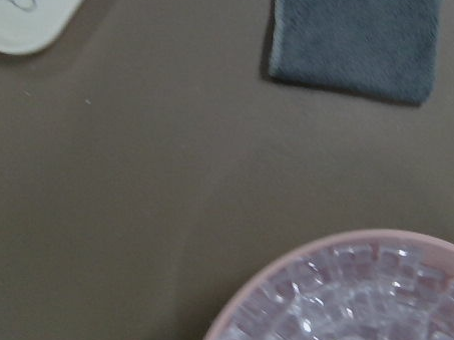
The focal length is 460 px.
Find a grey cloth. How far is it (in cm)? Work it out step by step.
Position in the image: (359, 2)
Edges: (276, 5), (437, 26)
Apparent size = sqrt((437 - 276)^2 + (26 - 5)^2) = 162 px
Real size ≈ 12.2 cm
Depth = focal length * real size / apparent size = 460 * 12.2 / 162 = 34.6 cm
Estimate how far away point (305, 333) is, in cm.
26.8
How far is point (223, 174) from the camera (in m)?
0.331
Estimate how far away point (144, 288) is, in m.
0.318
